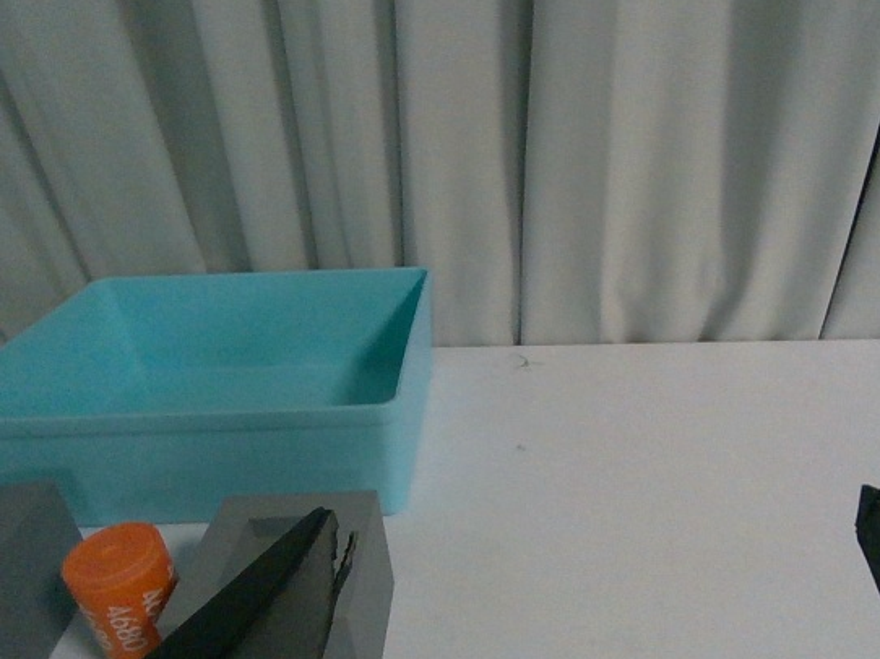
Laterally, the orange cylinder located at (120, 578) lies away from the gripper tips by 21.2 cm to the left.
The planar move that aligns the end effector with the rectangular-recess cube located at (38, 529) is 28.9 cm to the left and 19.8 cm down.
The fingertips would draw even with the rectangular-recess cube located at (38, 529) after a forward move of 19.8 cm.
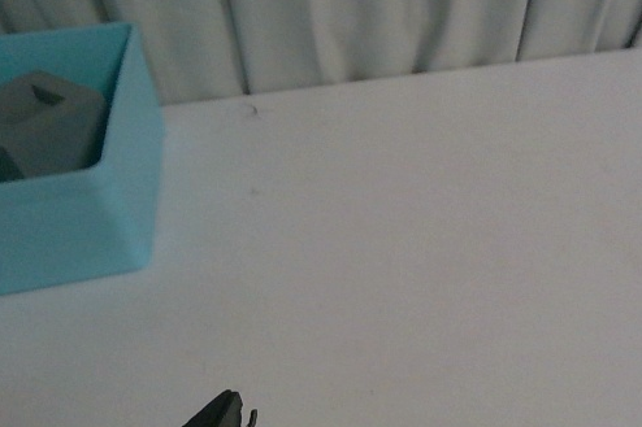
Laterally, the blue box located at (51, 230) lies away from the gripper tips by 24.3 cm to the left.
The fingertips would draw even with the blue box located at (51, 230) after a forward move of 24.9 cm.
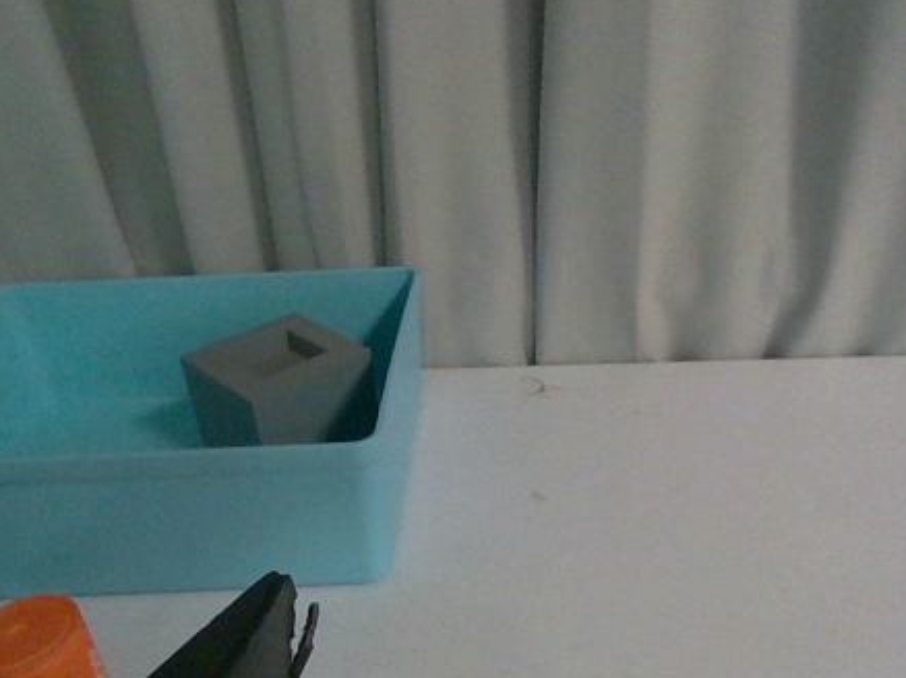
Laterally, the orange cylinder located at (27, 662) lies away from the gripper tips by 20.9 cm to the left.
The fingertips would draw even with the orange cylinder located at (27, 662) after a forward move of 15.3 cm.
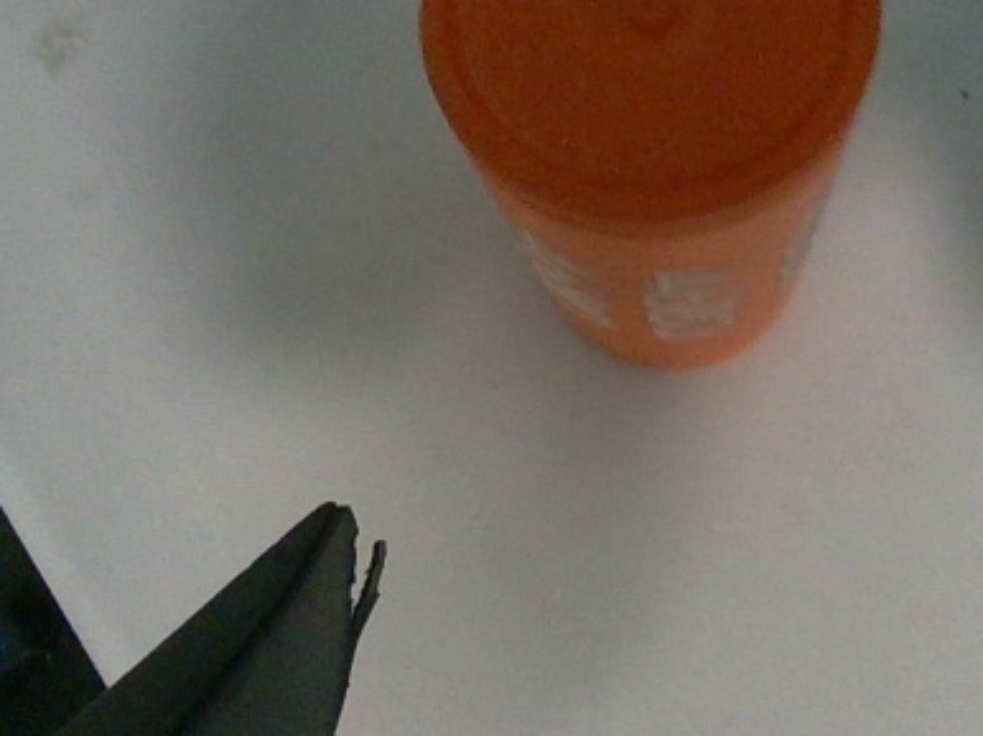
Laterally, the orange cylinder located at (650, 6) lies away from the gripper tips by 0.7 cm to the left.
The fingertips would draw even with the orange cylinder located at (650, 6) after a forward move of 2.6 cm.
